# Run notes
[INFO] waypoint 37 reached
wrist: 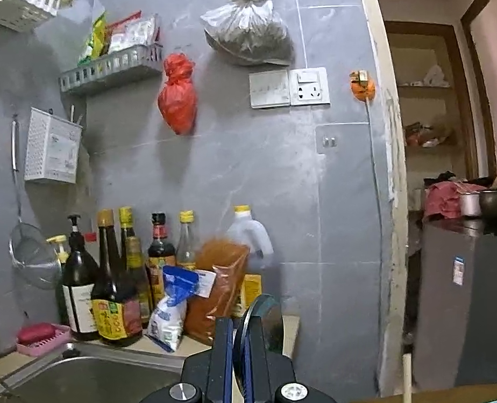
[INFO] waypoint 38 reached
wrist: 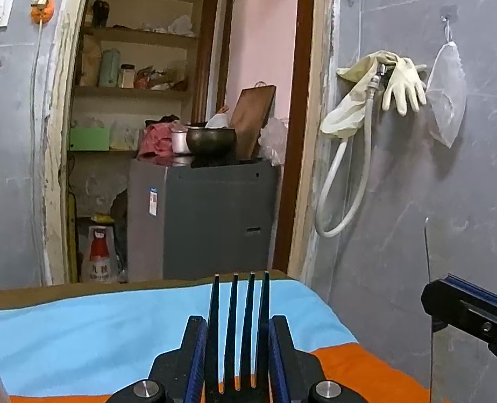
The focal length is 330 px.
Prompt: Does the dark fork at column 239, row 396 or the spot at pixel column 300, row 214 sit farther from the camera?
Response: spot at pixel column 300, row 214

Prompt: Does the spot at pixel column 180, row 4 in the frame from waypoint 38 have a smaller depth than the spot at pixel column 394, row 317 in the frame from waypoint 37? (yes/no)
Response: no

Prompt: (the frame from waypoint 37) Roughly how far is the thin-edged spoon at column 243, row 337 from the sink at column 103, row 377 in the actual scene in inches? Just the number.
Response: 22

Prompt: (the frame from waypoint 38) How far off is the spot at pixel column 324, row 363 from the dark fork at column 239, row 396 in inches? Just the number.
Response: 10

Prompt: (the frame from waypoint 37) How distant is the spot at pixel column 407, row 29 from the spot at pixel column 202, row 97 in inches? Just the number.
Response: 68

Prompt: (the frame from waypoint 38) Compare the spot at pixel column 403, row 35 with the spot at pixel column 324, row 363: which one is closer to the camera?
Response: spot at pixel column 324, row 363

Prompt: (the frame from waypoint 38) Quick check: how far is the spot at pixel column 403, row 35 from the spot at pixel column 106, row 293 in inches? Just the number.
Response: 38

